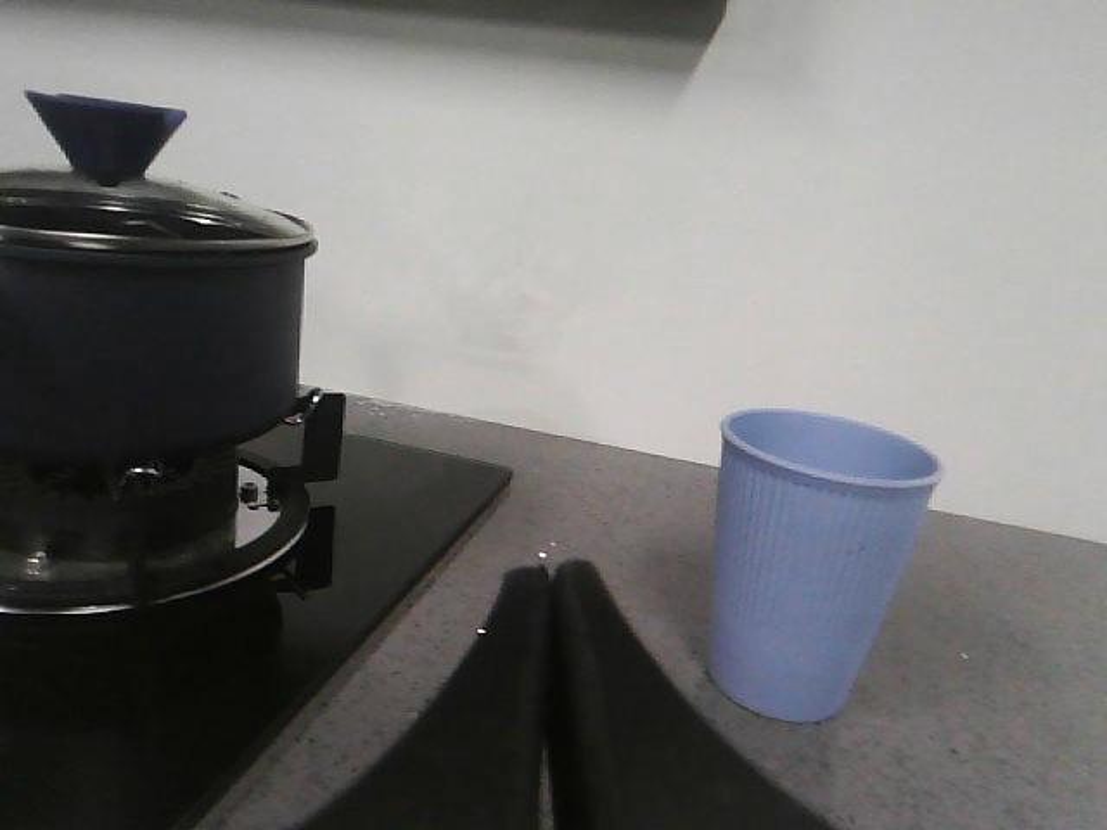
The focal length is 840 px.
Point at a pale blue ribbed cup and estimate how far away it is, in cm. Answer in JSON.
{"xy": [824, 493], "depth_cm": 28.3}
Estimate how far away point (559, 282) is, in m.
0.601
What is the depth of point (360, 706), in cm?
30.8
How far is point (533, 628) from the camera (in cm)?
9.2
